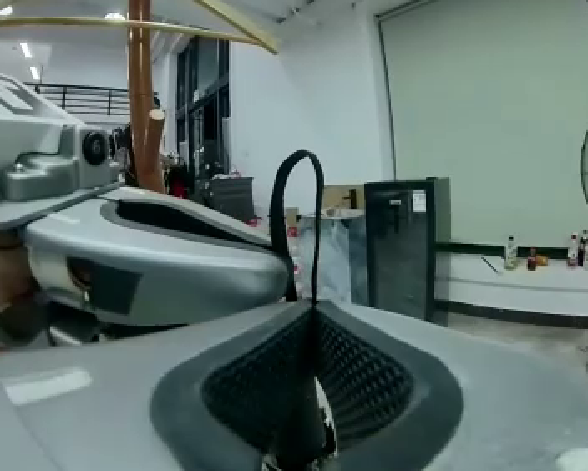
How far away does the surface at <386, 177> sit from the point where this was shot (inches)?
76.6
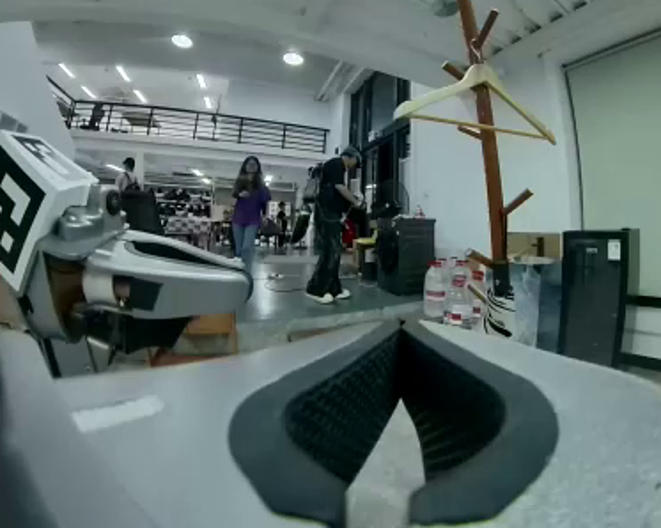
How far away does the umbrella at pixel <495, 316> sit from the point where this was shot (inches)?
18.0
